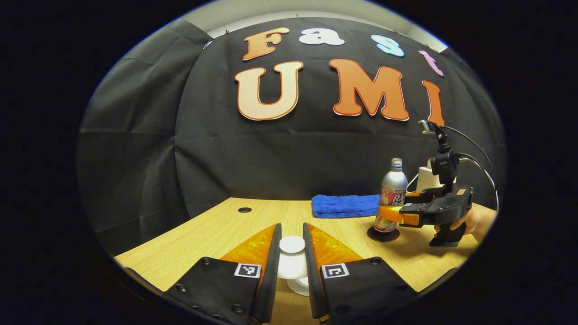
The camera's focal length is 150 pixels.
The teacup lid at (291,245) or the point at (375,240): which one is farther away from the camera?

the point at (375,240)

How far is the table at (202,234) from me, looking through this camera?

302 millimeters

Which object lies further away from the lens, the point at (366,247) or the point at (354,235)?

the point at (354,235)

